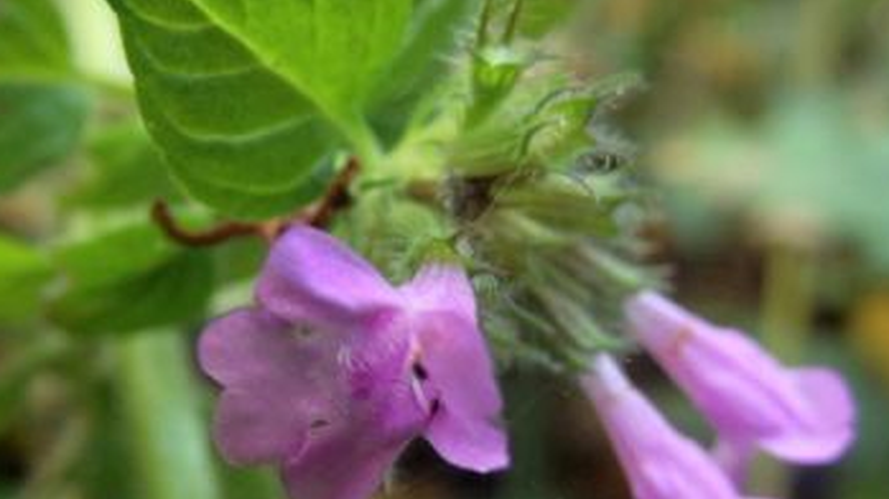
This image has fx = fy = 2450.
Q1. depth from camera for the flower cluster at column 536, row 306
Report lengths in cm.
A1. 12.2 cm.

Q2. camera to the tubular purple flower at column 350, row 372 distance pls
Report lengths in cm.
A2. 10.5 cm.

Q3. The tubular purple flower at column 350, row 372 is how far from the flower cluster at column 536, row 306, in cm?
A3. 1.9 cm.

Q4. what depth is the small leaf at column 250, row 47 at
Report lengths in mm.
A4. 110 mm.

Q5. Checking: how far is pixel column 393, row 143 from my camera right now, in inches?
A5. 4.7 in.

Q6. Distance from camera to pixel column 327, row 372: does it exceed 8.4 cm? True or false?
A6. True.

